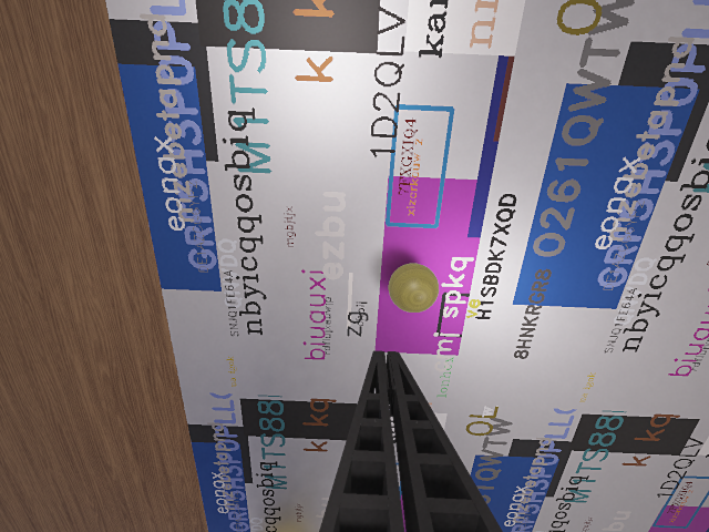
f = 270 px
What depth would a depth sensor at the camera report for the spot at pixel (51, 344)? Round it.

1.29m

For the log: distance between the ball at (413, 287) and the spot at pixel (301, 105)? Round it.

0.17m

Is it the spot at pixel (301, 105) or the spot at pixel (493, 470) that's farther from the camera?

the spot at pixel (493, 470)

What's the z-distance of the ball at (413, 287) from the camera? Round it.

0.21m

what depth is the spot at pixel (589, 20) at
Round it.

0.19m

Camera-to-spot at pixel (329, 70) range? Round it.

0.20m

